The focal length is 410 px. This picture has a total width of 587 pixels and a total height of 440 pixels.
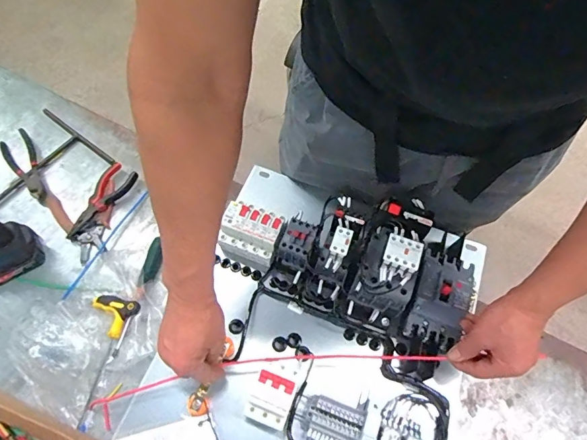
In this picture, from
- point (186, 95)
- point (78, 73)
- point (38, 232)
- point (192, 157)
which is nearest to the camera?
point (186, 95)

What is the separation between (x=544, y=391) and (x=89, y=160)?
836mm

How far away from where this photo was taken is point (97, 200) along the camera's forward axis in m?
0.69

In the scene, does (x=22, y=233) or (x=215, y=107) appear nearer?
(x=215, y=107)

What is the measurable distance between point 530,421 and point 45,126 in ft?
3.11

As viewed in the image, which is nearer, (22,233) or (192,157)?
(192,157)

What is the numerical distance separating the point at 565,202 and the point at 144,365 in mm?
1349

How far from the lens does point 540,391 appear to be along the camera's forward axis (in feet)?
1.96

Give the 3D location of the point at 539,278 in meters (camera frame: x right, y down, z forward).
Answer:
(0.267, 0.064, 0.444)

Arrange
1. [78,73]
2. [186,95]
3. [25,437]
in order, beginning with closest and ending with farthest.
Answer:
[186,95] < [25,437] < [78,73]

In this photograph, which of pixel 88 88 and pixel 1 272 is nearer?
pixel 1 272

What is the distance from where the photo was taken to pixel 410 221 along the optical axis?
55.9 cm

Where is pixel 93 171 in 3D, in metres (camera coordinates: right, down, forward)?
(-0.363, -0.088, 0.745)

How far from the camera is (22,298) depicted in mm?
630

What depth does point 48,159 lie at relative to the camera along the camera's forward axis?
73.6cm

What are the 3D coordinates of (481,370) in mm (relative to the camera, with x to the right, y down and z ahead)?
(236, 189, 513)

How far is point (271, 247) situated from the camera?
2.035ft

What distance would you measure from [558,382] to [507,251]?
0.84m

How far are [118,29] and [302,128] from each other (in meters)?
1.49

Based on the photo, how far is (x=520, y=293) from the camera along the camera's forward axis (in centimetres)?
46.2

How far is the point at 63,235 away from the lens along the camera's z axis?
68.9 centimetres

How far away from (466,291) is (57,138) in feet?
2.46

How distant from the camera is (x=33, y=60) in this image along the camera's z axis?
158.1 cm
